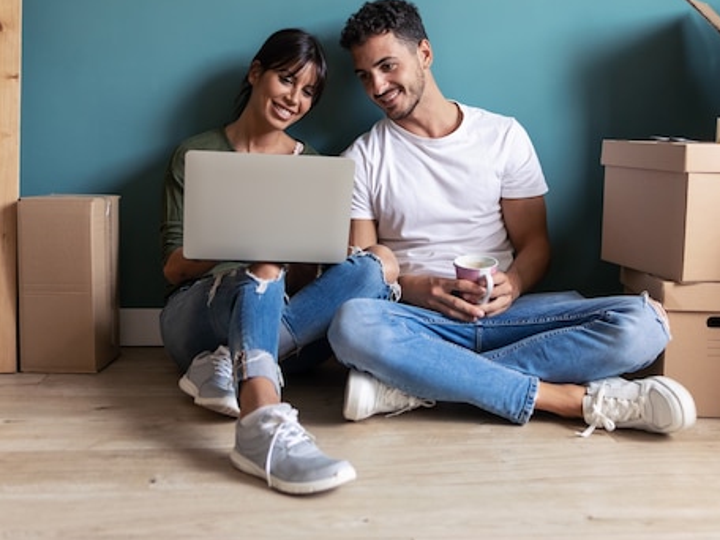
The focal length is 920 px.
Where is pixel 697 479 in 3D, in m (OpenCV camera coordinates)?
(0.57, 0.35, 1.57)

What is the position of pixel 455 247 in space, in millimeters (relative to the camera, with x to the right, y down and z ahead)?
(224, -54, 2165)

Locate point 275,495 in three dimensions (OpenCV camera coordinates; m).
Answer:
(-0.13, 0.36, 1.47)

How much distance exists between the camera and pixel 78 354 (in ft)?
7.19

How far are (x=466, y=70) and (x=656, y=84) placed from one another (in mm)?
503

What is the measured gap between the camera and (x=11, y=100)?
2170 millimetres

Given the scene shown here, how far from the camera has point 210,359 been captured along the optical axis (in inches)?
76.7

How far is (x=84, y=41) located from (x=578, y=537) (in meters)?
1.68

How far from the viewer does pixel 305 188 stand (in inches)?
67.2

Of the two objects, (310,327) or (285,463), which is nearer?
(285,463)

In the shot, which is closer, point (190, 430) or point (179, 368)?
point (190, 430)

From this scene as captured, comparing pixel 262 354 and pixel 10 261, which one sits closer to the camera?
pixel 262 354

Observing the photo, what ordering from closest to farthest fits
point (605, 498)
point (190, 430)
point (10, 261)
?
point (605, 498) < point (190, 430) < point (10, 261)

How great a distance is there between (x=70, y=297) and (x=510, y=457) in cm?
111

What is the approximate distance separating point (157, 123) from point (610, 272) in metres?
1.26

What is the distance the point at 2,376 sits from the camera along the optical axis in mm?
2165

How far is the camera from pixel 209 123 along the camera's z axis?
2.35 metres

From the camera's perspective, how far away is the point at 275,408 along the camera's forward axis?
5.18 ft

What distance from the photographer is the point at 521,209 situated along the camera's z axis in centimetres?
221

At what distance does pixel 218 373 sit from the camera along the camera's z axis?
1896 millimetres

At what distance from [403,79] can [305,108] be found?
24 cm

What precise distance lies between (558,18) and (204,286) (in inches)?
45.8

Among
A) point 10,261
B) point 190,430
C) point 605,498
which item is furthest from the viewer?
point 10,261
